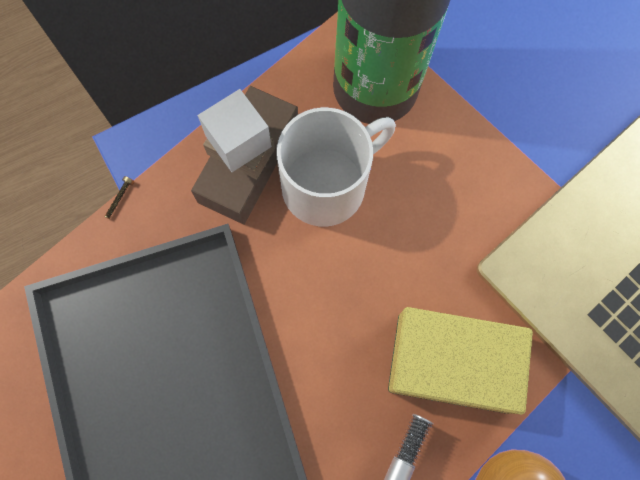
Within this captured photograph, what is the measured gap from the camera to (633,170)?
617mm

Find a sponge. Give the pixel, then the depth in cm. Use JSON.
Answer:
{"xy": [461, 361], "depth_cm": 54.0}

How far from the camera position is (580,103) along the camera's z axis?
648 millimetres

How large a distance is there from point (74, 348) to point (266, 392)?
179 mm

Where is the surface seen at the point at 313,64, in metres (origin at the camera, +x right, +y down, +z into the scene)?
(-0.007, -0.181, 0.655)

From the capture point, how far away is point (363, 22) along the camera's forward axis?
19.06 inches

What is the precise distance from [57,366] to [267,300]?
0.197m

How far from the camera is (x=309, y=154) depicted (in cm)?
62.5

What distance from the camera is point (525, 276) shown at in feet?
1.930

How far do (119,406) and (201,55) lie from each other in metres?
0.680

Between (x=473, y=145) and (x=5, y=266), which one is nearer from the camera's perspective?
(x=473, y=145)

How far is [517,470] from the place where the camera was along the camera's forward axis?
497 millimetres

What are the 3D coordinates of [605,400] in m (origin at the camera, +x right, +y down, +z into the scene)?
(0.252, 0.142, 0.562)

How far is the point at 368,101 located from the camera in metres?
0.594

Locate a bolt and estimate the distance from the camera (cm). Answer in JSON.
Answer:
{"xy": [409, 450], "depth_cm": 53.0}

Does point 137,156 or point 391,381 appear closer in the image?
point 391,381

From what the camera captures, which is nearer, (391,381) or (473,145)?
(391,381)

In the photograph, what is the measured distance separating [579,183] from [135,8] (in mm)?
635

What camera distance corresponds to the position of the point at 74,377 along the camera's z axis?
0.569m
